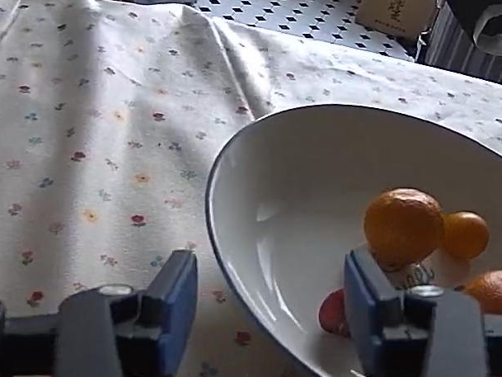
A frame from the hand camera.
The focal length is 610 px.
Suppose the image is cut down the middle and the two halves trade places. Would the yellow fruit @ (402, 221) then sit in the right-hand half?
=> no
Does moving the yellow fruit @ (402, 221) to the image centre require increasing its x-coordinate?
=> no
